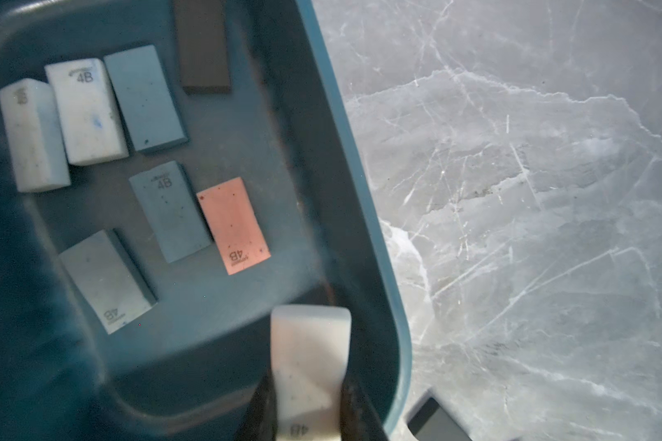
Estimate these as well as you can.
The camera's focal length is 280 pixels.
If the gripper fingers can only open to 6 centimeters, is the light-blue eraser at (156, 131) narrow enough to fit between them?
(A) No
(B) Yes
B

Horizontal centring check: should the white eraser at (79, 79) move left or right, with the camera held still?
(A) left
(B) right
B

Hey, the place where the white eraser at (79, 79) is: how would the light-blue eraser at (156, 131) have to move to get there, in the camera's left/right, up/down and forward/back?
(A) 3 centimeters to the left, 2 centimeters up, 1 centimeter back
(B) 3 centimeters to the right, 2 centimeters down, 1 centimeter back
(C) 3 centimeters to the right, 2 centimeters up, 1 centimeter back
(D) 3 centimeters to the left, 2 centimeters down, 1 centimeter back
A

